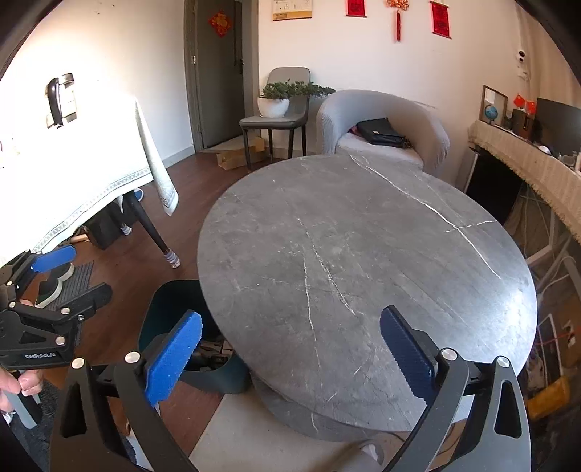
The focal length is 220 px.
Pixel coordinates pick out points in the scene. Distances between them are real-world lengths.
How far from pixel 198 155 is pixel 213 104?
0.670m

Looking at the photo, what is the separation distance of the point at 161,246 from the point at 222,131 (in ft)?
6.936

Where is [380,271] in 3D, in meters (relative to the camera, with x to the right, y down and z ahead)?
(0.086, 0.026, 0.199)

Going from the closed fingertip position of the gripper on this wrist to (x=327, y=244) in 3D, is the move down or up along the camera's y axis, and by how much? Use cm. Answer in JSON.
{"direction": "up", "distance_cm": 3.7}

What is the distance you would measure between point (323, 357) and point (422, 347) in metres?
0.085

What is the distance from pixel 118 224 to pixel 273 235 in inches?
50.09

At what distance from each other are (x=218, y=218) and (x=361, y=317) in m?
0.199

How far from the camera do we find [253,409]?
0.490 metres

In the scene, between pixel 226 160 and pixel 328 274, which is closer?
pixel 328 274

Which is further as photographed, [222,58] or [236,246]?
[222,58]

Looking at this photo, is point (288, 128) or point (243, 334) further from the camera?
point (288, 128)

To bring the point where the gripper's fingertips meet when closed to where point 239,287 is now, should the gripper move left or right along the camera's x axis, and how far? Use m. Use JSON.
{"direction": "left", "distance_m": 0.045}

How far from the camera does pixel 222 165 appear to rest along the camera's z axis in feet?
5.703

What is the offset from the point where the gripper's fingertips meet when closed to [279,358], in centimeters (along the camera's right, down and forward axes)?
(-0.8, 4.2, 1.1)

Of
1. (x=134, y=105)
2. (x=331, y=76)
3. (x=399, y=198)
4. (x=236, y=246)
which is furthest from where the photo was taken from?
(x=331, y=76)

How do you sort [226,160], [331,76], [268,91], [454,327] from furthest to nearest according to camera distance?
[226,160]
[331,76]
[268,91]
[454,327]

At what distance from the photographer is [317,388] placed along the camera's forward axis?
4.82 inches

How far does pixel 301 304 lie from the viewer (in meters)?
0.175

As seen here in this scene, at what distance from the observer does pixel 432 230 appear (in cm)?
25.0

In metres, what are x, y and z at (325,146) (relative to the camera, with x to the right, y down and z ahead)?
(0.180, -0.506, 1.059)

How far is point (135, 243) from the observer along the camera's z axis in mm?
1037

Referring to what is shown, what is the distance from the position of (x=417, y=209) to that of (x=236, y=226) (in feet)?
0.835

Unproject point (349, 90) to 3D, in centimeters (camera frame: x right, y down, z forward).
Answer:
(40.2, -103.8, 120.4)

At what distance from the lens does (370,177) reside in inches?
14.42

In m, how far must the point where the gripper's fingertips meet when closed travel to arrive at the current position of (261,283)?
0.067

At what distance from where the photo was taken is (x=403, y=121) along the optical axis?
1.144 meters

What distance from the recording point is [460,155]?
4.064 ft
